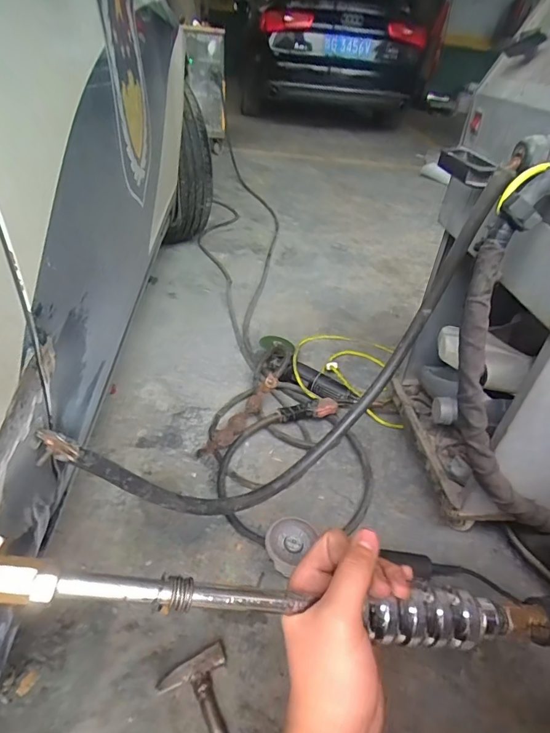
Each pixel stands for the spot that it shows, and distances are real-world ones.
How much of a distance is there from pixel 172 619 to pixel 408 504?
1.641ft

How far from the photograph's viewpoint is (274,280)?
155.6cm

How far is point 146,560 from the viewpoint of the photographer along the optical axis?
74.1 cm

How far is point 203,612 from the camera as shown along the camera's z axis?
0.68 meters

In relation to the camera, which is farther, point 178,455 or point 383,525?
point 178,455

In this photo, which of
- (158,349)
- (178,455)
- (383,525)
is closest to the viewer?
(383,525)

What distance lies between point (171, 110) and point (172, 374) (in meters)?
0.77

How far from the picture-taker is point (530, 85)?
56.6 centimetres

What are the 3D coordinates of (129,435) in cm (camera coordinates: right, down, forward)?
(-32.7, 15.4, 95.3)

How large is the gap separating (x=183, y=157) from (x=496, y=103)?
1035mm

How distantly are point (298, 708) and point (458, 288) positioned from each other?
0.77 m

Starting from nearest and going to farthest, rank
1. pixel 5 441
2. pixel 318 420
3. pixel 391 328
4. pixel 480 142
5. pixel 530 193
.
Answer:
pixel 5 441 < pixel 530 193 < pixel 480 142 < pixel 318 420 < pixel 391 328

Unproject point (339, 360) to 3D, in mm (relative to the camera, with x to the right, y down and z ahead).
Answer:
(188, -19, 1235)

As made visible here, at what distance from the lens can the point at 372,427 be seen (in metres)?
1.02

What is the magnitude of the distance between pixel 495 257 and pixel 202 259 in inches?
51.50

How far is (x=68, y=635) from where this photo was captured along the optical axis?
2.091 ft

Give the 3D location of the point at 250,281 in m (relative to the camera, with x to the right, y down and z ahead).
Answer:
(-0.088, -0.310, 1.540)

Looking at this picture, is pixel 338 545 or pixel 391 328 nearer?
pixel 338 545

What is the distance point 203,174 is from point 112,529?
1.21 meters

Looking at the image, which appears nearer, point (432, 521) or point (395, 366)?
point (395, 366)

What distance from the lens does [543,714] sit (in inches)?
24.05

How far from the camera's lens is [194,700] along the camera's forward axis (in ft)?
1.94

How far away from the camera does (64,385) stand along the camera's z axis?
0.45m
